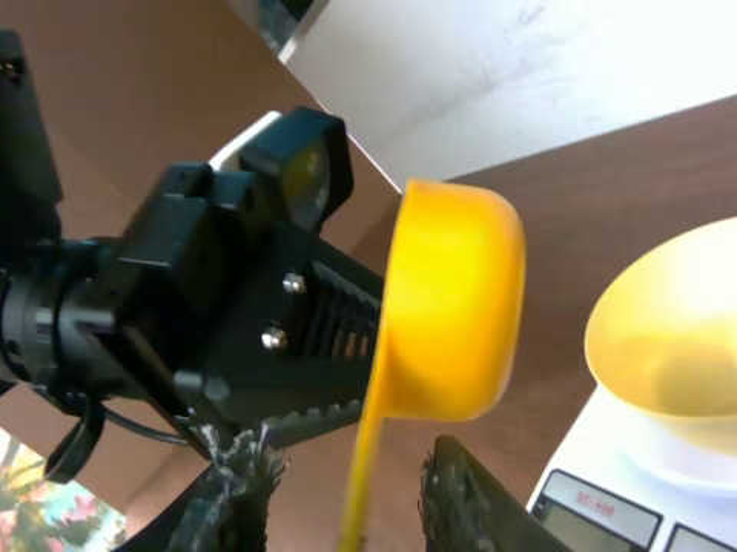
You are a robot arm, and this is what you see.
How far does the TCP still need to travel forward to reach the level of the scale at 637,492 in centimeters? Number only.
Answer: 11.0
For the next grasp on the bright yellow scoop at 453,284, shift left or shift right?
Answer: right
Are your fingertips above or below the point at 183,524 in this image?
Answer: above
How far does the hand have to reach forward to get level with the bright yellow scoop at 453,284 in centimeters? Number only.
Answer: 2.8
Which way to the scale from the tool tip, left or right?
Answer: right
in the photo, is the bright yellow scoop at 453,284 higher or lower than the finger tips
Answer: higher
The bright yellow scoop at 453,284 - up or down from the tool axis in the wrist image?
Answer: up
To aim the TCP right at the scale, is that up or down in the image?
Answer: down
